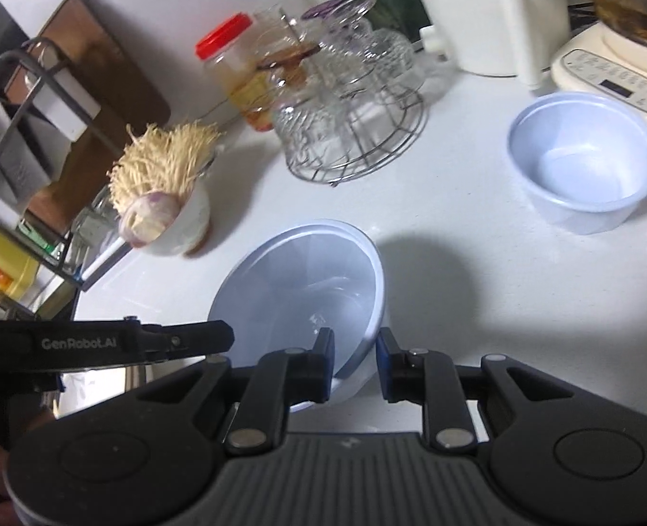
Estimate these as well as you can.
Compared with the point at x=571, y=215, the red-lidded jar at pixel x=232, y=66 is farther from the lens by 0.243 m.
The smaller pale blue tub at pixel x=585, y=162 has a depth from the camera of 0.216 m.
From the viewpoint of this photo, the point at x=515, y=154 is 0.214 m away.
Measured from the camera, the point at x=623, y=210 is 0.152 m away.
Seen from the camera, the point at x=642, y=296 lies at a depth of 0.152 m.
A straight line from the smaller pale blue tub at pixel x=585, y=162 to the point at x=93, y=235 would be 0.734 m long.
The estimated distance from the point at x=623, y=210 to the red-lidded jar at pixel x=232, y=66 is 0.471 m.
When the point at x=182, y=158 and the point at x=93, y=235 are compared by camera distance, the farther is the point at x=93, y=235.
